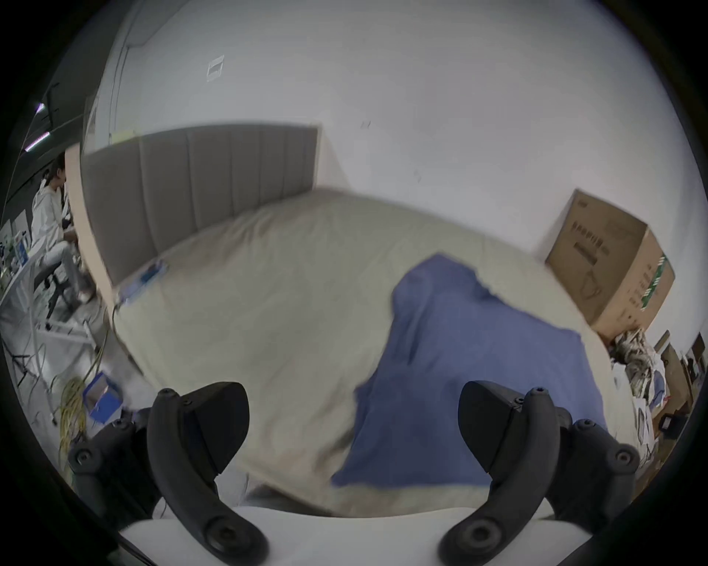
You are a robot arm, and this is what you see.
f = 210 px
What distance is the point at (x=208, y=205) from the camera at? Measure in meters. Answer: ~0.550 metres
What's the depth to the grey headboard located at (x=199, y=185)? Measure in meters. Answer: ~0.484 metres
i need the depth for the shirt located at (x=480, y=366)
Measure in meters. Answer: ~0.319 metres
